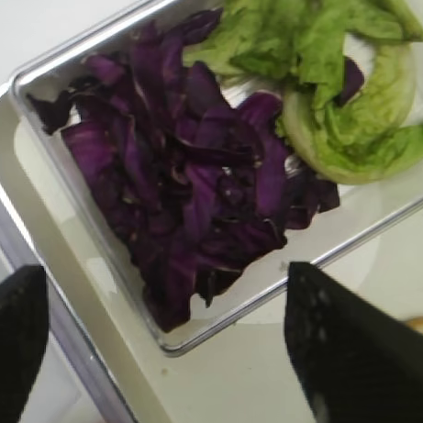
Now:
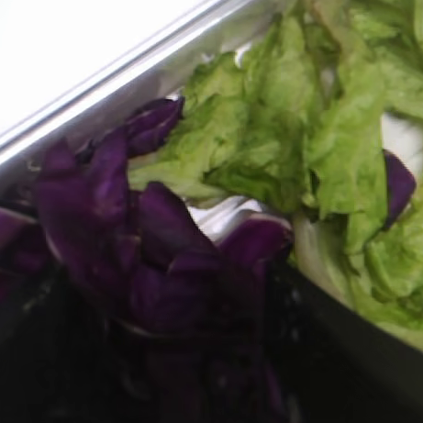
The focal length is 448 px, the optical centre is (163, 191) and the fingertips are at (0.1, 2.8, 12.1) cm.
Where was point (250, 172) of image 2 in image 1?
[260, 54]
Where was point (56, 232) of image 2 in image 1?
[141, 80]
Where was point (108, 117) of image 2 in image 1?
[174, 16]
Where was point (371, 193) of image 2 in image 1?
[333, 75]
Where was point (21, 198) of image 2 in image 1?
[121, 59]
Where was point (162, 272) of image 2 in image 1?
[198, 121]
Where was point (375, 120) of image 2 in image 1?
[340, 29]
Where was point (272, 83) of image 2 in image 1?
out of view
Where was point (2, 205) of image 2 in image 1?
[112, 59]
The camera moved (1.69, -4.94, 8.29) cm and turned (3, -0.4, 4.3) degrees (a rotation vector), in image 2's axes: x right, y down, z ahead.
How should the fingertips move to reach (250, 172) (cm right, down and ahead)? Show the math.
In image 1: (260, 54)
Lens distortion: small
With the camera's turn undone = (260, 54) rotated by (-3, 0.4, -4.3) degrees = (252, 72)
Disparity in y = 72 - 172 = -100 px
Pixels from centre = 72 - 191 = -119 px
Depth = (focal length × move down - pixels from centre × move ahead) / disparity = (448 × (-4.94) - (-119) × 8.29) / (-100) = (-2213.12 - (-986.51)) / (-100) = -1226.61 / (-100) = 12.3 cm
Right of the camera = (x - centre x) × depth / focal length = (250 - 163) × 12.3 / 448 = 2.4 cm
Down from the camera = (y - centre y) × depth / focal length = (172 - 191) × 12.3 / 448 = -0.5 cm
From the fingertips = (right, down, depth) - fingertips = (2.4, -0.5, 12.3) - (0.1, 2.8, 12.1) = (2.3, -3.3, 0.2) cm
Between the fingers? no
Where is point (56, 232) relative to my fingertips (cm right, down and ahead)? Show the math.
In image 1: (141, 80)
Lens distortion: small
With the camera's turn undone = (141, 80) rotated by (-3, 0.4, -4.3) degrees = (137, 106)
Disparity in y = 106 - 232 = -126 px
Pixels from centre = 106 - 191 = -85 px
Depth = (focal length × move down - pixels from centre × move ahead) / disparity = (448 × (-4.94) - (-85) × 8.29) / (-126) = (-2213.12 - (-704.65)) / (-126) = -1508.47 / (-126) = 12.0 cm
Right of the camera = (x - centre x) × depth / focal length = (56 - 163) × 12.0 / 448 = -2.9 cm
Down from the camera = (y - centre y) × depth / focal length = (232 - 191) × 12.0 / 448 = 1.1 cm
From the fingertips = (right, down, depth) - fingertips = (-2.9, 1.1, 12.0) - (0.1, 2.8, 12.1) = (-3.0, -1.7, -0.1) cm
Between the fingers? maybe
